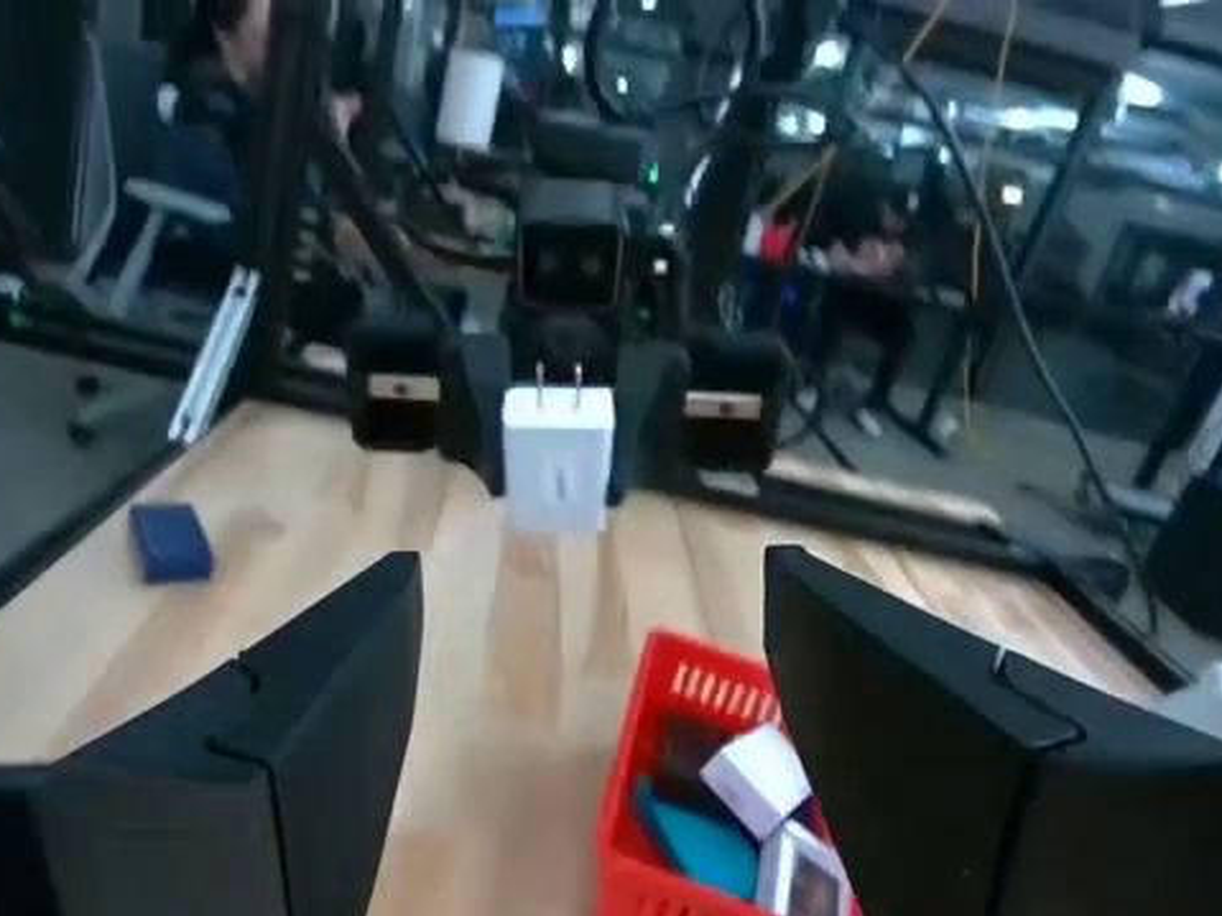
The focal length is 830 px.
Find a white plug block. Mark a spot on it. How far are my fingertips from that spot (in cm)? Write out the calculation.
Where the fingertips would meet: at (610, 593), depth ≈ 10.9 cm
White plug block: at (554, 417), depth ≈ 27.4 cm
Forward = object depth - fingertip depth = 27.4 - 10.9 = 16.5 cm
Right of the fingertips ≈ -0.2 cm
Down from the fingertips ≈ -3.0 cm
Total distance = √(forward² + right² + down²) = √(16.5² + (-0.2)² + (-3.0)²) = 16.8 cm
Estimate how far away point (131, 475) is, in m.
0.532
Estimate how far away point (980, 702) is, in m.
0.065
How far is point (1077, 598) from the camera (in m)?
0.696
